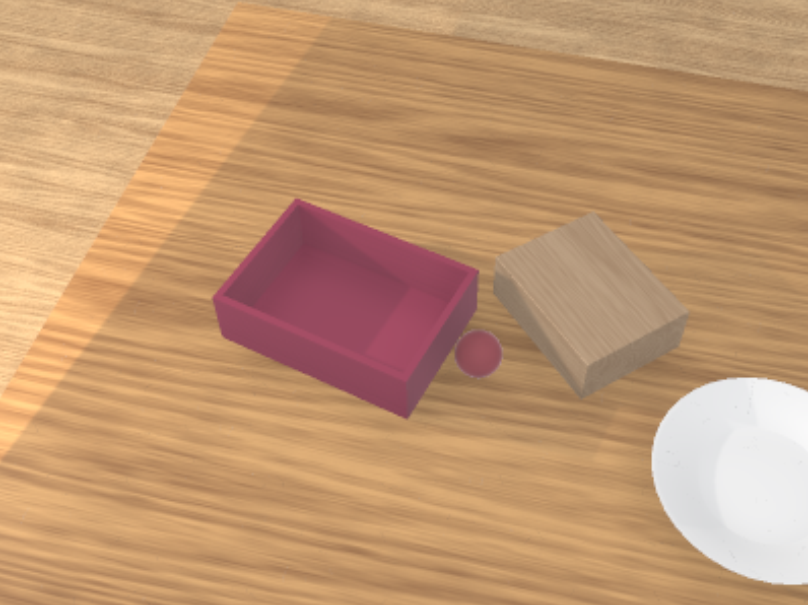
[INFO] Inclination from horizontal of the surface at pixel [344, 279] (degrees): 0
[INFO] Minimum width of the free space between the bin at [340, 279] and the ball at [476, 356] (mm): 9
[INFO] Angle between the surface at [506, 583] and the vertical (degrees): 90
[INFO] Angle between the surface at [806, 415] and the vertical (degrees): 65
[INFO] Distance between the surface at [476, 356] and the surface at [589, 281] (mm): 126
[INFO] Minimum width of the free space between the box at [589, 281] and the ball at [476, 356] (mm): 38
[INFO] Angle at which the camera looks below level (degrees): 51
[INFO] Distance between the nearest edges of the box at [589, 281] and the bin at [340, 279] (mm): 24
